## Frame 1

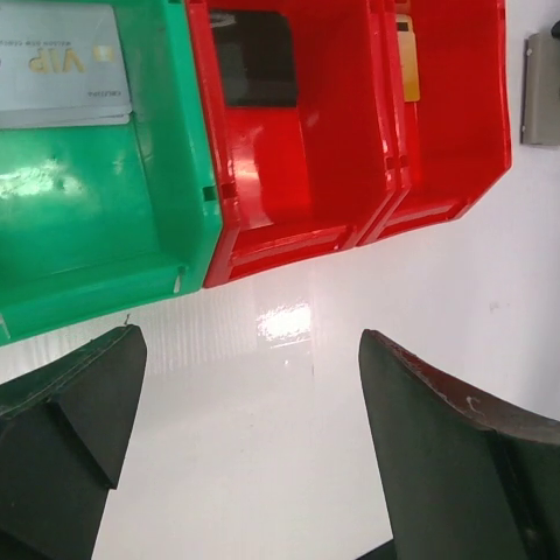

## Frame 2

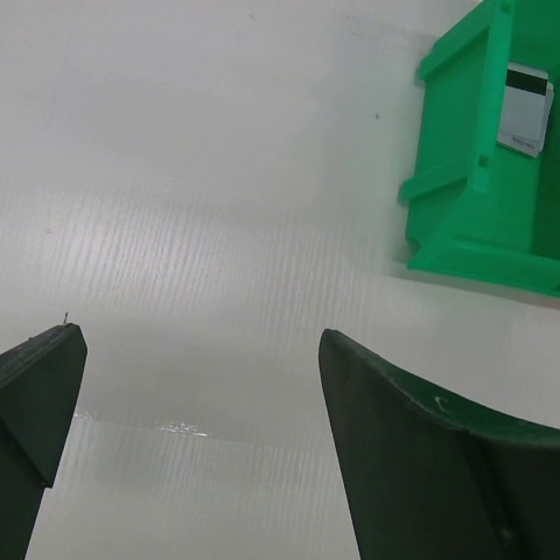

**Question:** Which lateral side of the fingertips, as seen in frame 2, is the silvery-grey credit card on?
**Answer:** Right.

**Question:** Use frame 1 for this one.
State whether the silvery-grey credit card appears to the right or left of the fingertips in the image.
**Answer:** Left.

